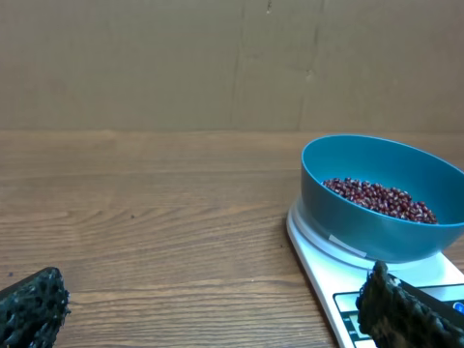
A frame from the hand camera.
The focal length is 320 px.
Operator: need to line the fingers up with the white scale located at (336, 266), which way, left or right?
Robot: right
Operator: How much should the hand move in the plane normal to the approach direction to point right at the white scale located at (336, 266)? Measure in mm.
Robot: 113 right; 142 down
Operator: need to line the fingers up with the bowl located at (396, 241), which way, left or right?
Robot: right
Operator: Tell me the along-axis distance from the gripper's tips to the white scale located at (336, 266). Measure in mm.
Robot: 164
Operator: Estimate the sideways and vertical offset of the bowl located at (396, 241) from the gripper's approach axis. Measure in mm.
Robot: 145 right; 90 down
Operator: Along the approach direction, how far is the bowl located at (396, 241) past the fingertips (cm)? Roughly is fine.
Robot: 14
